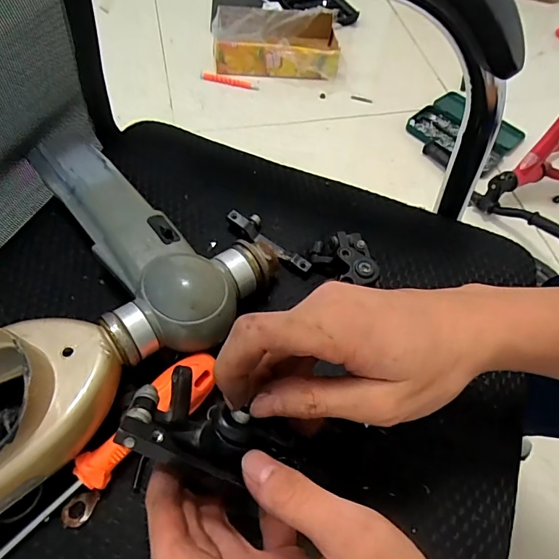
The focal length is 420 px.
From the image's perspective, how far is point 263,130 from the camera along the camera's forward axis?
107.4cm

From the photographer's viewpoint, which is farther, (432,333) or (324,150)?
(324,150)

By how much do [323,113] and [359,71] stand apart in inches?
6.67

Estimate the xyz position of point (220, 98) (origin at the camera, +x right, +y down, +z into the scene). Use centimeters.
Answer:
(-15.9, -49.0, 114.1)

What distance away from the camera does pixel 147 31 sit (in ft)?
4.081

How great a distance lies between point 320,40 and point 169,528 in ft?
4.493

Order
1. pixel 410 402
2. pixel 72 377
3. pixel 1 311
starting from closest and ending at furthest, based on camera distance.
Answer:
1. pixel 410 402
2. pixel 72 377
3. pixel 1 311

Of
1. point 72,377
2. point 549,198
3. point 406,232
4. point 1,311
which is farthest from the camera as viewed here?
point 549,198

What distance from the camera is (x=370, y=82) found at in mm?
1180

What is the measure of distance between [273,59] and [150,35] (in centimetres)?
38.7

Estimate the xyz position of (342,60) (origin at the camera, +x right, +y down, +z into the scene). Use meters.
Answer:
(0.180, -0.622, 1.200)

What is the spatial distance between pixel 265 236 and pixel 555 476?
0.731 metres

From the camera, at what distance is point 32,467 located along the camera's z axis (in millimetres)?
228

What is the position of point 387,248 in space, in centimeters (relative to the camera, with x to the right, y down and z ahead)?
(9.4, -2.7, 36.8)

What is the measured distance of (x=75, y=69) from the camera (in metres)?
0.400

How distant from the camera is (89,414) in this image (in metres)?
0.251

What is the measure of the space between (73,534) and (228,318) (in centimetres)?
15.8

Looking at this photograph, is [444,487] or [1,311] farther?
[1,311]

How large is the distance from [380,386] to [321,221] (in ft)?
0.701

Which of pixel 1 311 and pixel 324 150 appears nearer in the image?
pixel 1 311

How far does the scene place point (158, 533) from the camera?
0.168m

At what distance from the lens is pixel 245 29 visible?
45.58 inches

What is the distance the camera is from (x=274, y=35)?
3.868 feet
